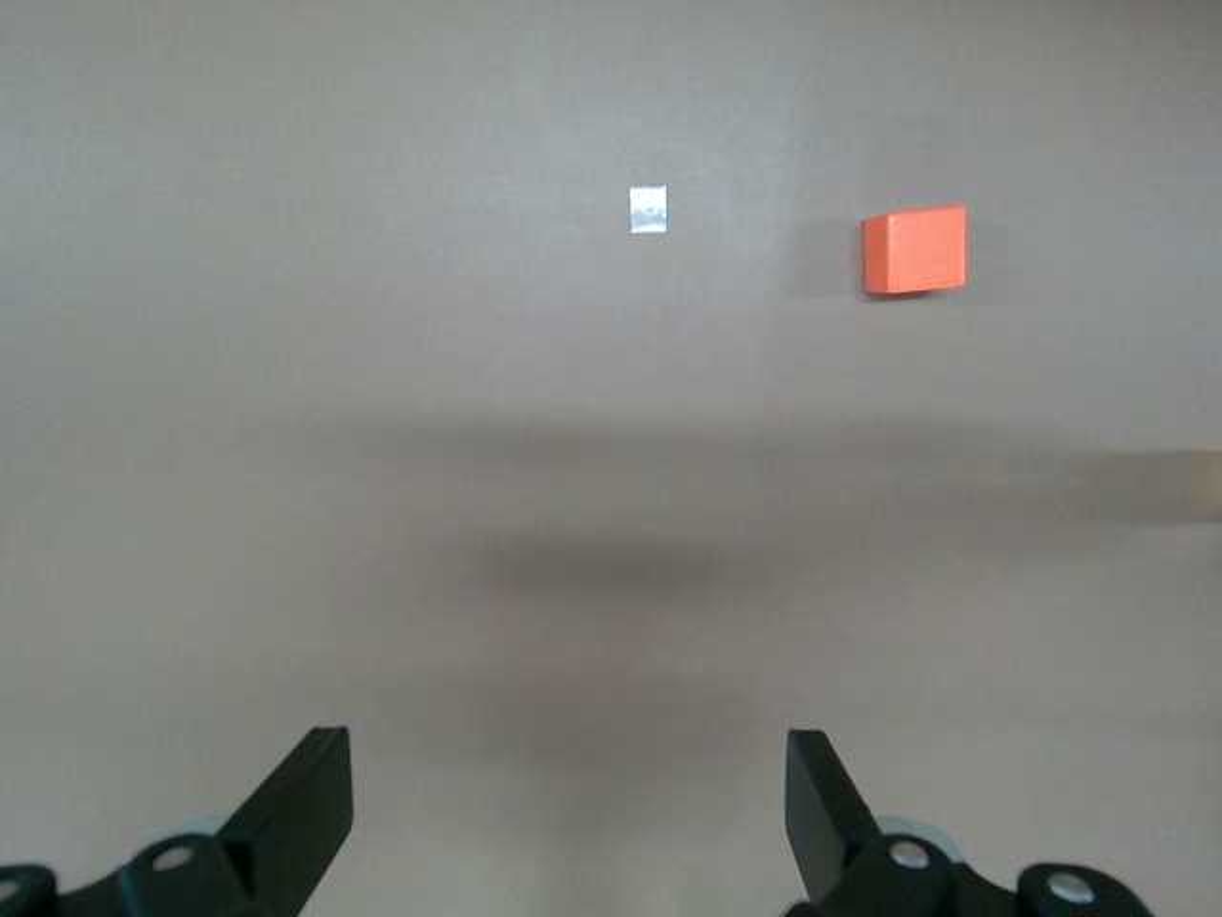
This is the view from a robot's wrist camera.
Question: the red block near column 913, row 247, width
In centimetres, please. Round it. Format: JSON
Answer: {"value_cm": 6}

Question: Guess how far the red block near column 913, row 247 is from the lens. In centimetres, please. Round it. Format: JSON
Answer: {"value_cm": 46}

